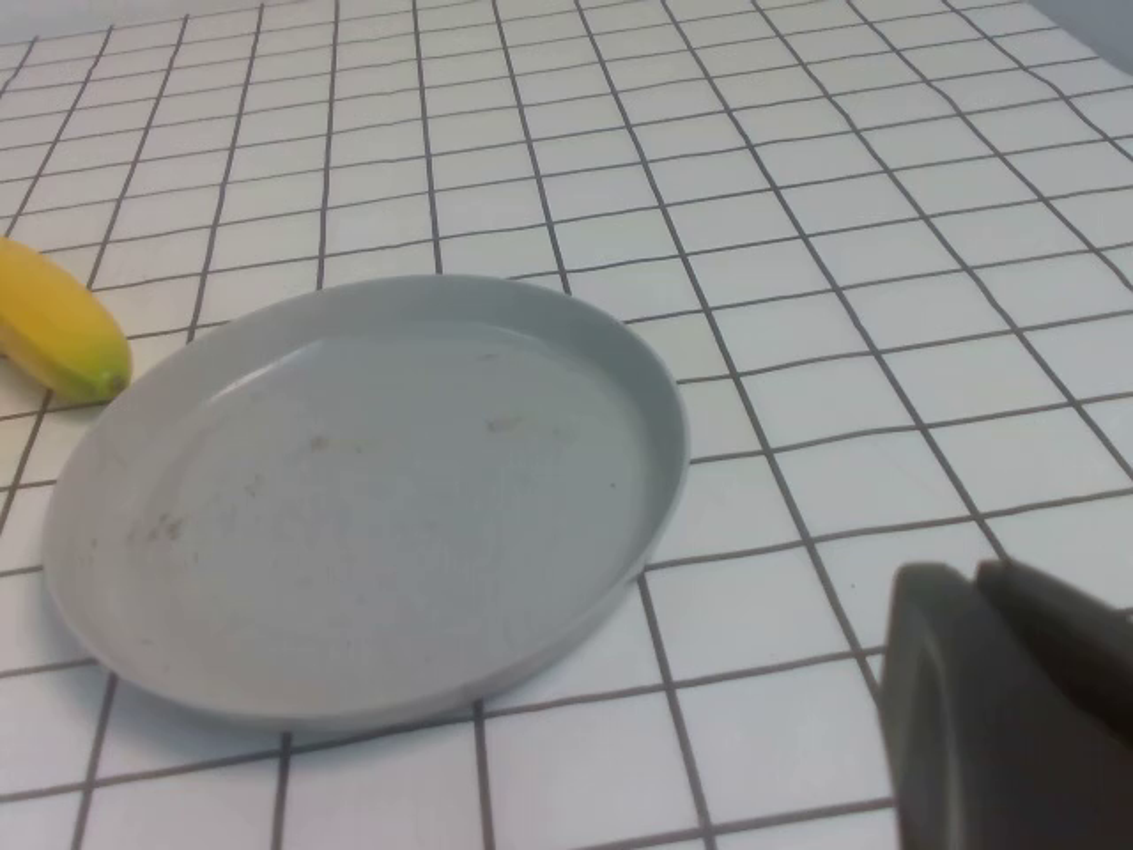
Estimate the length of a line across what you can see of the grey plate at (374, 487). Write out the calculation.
Real size ≈ 18.9 cm
Edge pixels: (47, 579), (685, 431)
Size in pixels = √((685 − 47)² + (579 − 431)²) = 655 px
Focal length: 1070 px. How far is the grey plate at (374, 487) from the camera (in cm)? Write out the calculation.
Distance = focal length × real size ÷ size in pixels = 1070 × 18.9 ÷ 655 = 30.9 cm
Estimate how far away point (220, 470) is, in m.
0.356
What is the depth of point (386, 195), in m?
0.497
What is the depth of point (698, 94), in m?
0.547
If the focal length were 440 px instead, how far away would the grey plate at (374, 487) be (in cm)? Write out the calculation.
Distance = focal length × real size ÷ size in pixels = 440 × 18.9 ÷ 655 = 12.7 cm
